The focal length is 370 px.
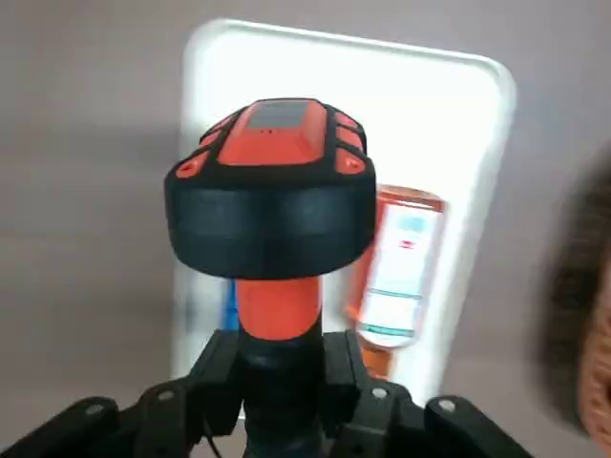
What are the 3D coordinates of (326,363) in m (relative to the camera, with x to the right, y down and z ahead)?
(0.006, 0.042, 0.120)

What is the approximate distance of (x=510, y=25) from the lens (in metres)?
0.292

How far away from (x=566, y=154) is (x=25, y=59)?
1.534 feet

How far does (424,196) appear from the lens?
11.78 inches

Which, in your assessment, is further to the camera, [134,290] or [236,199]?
[134,290]

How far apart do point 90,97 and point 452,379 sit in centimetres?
43.5

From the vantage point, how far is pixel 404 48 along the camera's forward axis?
0.298m

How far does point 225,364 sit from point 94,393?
0.367 metres

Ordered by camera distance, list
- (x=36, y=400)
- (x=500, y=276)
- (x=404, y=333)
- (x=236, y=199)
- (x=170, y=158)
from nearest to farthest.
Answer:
(x=236, y=199)
(x=404, y=333)
(x=170, y=158)
(x=500, y=276)
(x=36, y=400)

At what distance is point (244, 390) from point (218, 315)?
25.6 cm

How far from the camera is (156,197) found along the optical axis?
0.336 m

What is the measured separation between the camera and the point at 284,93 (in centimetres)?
31.0

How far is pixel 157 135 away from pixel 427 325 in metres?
0.309

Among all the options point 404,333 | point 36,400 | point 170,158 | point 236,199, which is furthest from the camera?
point 36,400

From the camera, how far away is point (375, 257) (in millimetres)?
284

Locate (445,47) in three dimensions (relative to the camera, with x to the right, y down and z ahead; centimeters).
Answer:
(11.1, -15.1, 29.7)

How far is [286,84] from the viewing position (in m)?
0.307

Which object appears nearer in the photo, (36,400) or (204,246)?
(204,246)

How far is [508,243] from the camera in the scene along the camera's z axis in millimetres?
340

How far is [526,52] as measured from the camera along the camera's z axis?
0.975 feet

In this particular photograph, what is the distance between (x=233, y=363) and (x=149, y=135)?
26.5 centimetres

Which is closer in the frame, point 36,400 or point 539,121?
point 539,121

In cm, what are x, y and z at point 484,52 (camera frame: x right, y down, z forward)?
(14.3, -14.7, 29.8)
